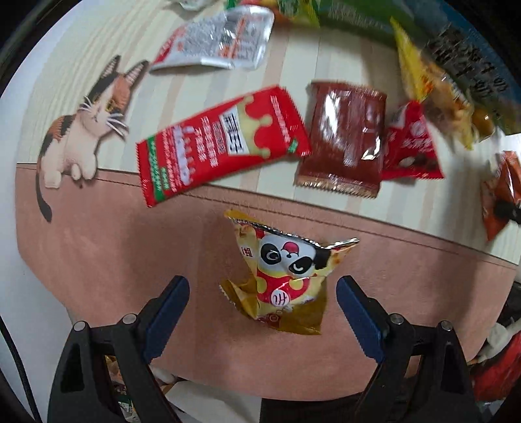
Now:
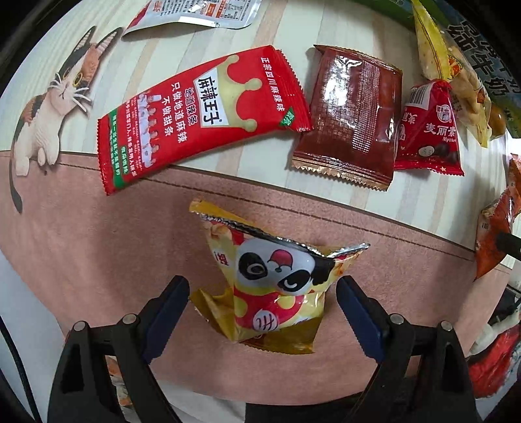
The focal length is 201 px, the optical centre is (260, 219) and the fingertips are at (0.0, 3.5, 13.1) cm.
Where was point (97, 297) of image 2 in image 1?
[129, 297]
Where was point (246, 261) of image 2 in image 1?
[266, 249]
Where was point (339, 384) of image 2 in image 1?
[348, 379]
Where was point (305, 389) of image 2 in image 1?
[316, 380]
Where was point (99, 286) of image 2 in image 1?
[132, 286]
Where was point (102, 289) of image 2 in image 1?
[134, 289]
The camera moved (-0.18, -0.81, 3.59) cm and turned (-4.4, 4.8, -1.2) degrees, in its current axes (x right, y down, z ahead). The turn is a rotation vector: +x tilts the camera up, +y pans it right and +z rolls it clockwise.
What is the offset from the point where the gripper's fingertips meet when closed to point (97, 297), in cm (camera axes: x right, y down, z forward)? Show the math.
In image 1: (129, 297)
Lens distortion: too large to triangulate
Depth by eye ≈ 14.4 cm
Right of the camera ≈ -16.9 cm
Down from the camera ≈ 8.1 cm
Offset = (right, down, depth) − fingertips = (-16.9, 8.1, 14.4) − (0.0, 3.5, 13.1) = (-16.9, 4.6, 1.3) cm
Between the fingers? no
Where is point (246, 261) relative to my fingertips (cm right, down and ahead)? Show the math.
In image 1: (266, 249)
Lens distortion: small
With the camera's turn undone = (266, 249) rotated by (4.4, -4.8, 1.2) degrees = (249, 233)
Parallax in y = 233 − 261 = -28 px
Pixels from centre = 233 − 219 = 14 px
Depth = (focal length × move down − pixels from centre × move ahead) / parallax = (201 × (-0.81) − 14 × 3.59) / (-28) = (-162.81 − 50.26) / (-28) = -213.07 / (-28) = 7.6 cm
Right of the camera = (x − centre x) × depth / focal length = (246 − 260) × 7.6 / 201 = -0.5 cm
Down from the camera = (y − centre y) × depth / focal length = (261 − 219) × 7.6 / 201 = 1.6 cm
Offset = (right, down, depth) − fingertips = (-0.5, 1.6, 7.6) − (0.0, 3.5, 13.1) = (-0.5, -1.9, -5.5) cm
Between the fingers? no
